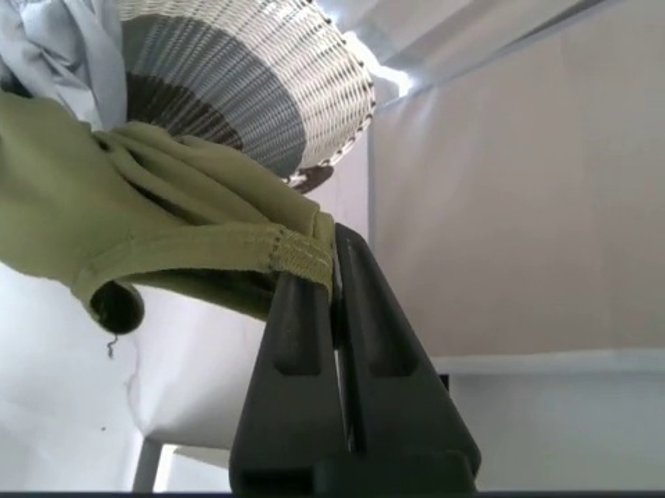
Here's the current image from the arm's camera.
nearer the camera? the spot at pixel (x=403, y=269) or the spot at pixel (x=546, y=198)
spot at pixel (x=546, y=198)
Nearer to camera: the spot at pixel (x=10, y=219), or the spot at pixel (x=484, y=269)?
spot at pixel (x=10, y=219)
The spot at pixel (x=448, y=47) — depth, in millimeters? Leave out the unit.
1404
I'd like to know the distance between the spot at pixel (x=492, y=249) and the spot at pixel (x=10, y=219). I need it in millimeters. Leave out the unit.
1013
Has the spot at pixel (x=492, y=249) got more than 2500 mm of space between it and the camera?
Nope.
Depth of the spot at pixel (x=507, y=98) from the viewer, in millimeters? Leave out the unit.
1187
